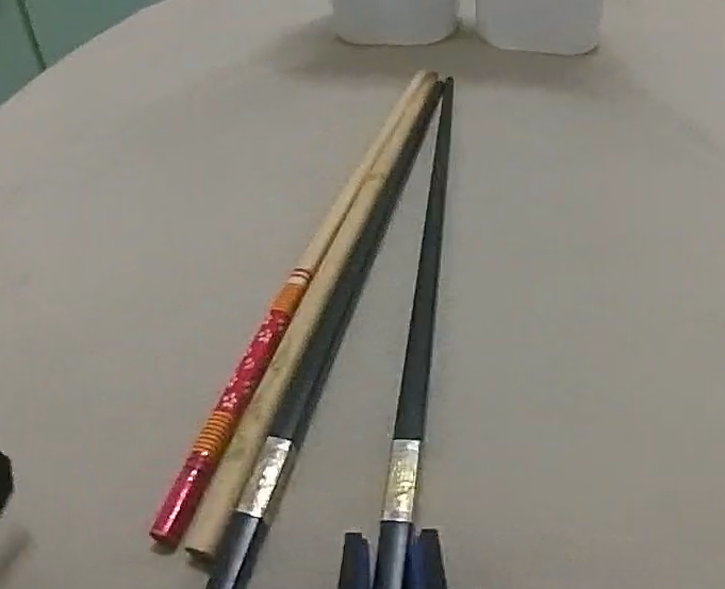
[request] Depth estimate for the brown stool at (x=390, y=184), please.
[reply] No brown stool in view, so I can't say.
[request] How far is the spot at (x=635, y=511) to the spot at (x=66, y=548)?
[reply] 12.4 cm
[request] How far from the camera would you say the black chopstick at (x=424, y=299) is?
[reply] 17.0 cm
